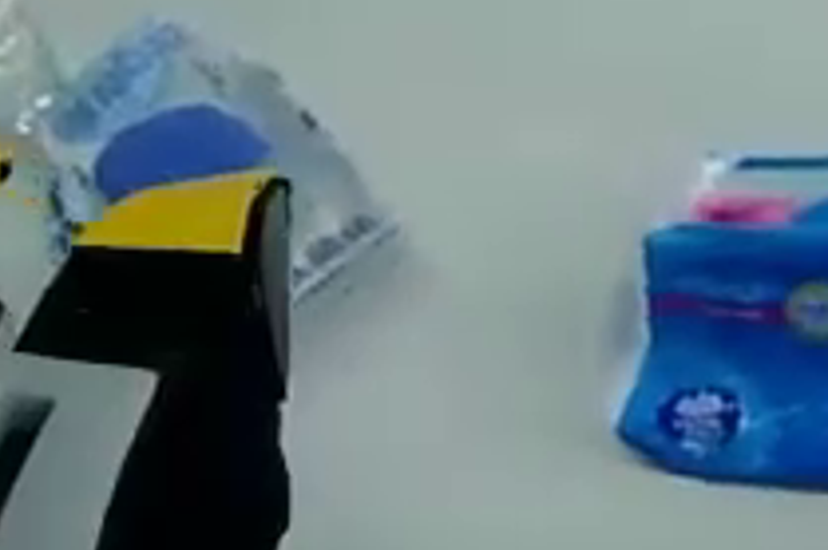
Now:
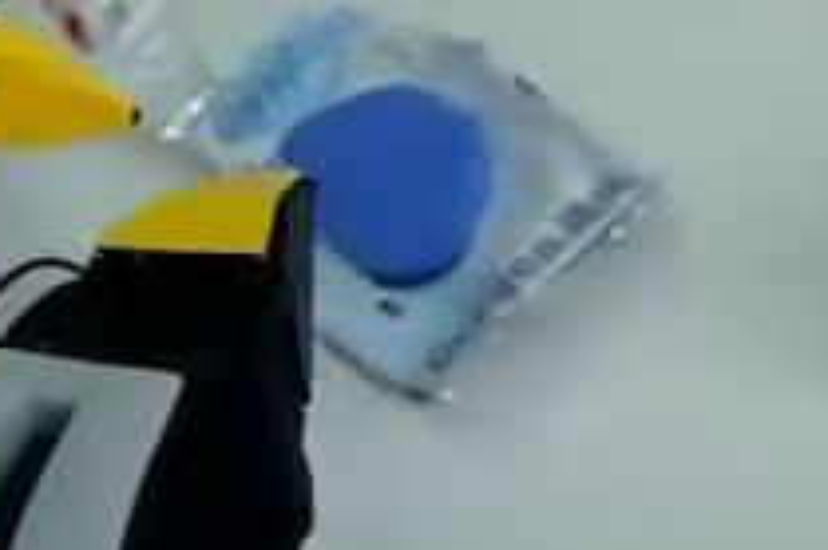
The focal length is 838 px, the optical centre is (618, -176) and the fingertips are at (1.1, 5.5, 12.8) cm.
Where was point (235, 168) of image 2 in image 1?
[68, 170]
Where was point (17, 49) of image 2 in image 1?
out of view
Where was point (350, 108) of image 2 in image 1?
[161, 124]
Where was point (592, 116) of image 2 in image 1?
[362, 156]
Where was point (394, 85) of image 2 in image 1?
[201, 105]
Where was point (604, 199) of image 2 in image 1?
[349, 238]
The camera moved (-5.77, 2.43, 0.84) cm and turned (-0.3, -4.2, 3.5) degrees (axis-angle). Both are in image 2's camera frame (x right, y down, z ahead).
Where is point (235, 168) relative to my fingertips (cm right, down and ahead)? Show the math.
In image 1: (68, 170)
Lens distortion: too large to triangulate
Estimated depth ≈ 31.0 cm
Right of the camera ≈ -16.4 cm
Down from the camera ≈ 14.7 cm
Offset = (right, down, depth) - fingertips = (-16.4, 14.7, 31.0) - (1.1, 5.5, 12.8) = (-17.5, 9.2, 18.2) cm
Is that point where the fingertips would close? no
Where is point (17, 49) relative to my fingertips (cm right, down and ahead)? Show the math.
In image 1: out of view, so can't triangulate
Estimated depth ≈ 15.4 cm
Right of the camera ≈ -14.1 cm
Down from the camera ≈ 5.3 cm
Offset = (right, down, depth) - fingertips = (-14.1, 5.3, 15.4) - (1.1, 5.5, 12.8) = (-15.2, -0.2, 2.6) cm
Is that point where the fingertips would close? no
